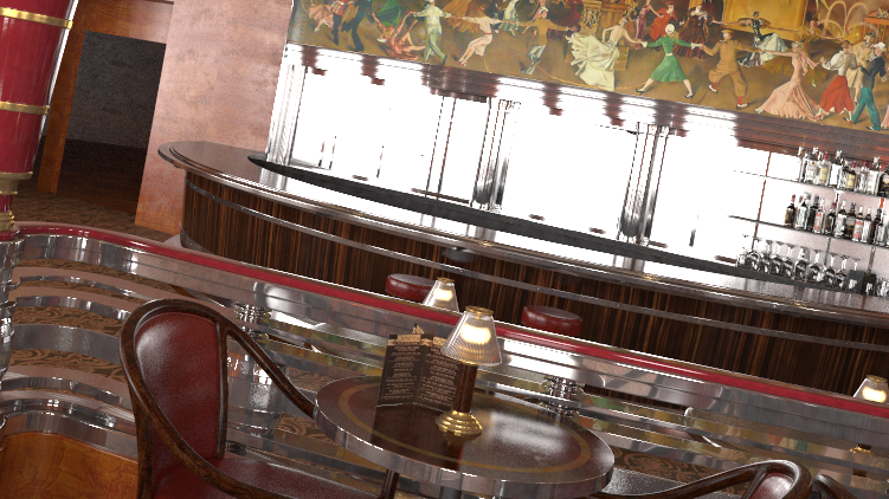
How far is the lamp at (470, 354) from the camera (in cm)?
220.5
